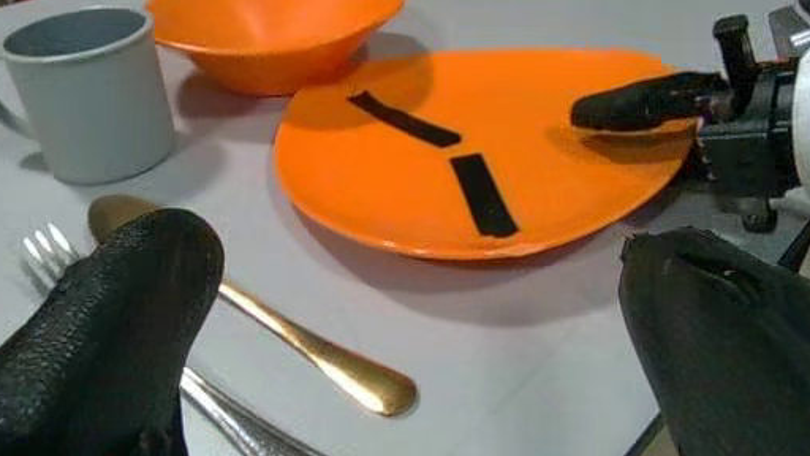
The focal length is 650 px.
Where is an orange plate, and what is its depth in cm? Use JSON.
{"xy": [374, 182], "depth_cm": 34.4}
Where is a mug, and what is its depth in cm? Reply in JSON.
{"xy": [84, 70], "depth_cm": 32.6}
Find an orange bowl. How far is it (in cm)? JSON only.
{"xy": [271, 30], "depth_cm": 51.7}
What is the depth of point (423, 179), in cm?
34.4
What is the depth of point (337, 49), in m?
0.40
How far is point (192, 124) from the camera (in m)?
0.42
